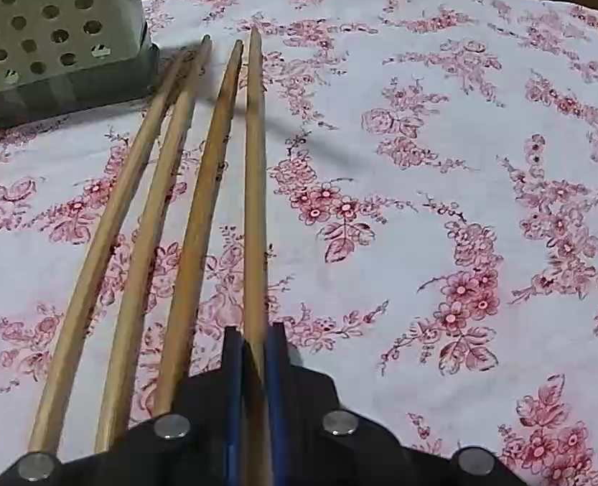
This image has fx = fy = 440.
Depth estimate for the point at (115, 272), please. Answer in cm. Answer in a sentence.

The camera is 15 cm from the point at (115, 272).

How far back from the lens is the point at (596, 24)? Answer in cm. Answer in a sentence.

The camera is 29 cm from the point at (596, 24).

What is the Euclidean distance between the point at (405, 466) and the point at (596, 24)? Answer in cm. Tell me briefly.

40 cm or so.

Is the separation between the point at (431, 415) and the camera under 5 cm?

nope

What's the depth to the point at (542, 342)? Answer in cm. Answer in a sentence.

I'd estimate 13 cm.

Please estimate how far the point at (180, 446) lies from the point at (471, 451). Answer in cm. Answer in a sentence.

I get 5 cm.

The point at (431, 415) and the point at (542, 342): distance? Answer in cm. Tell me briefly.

Around 5 cm, point to point.

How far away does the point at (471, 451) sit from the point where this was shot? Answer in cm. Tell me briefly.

7 cm, roughly.

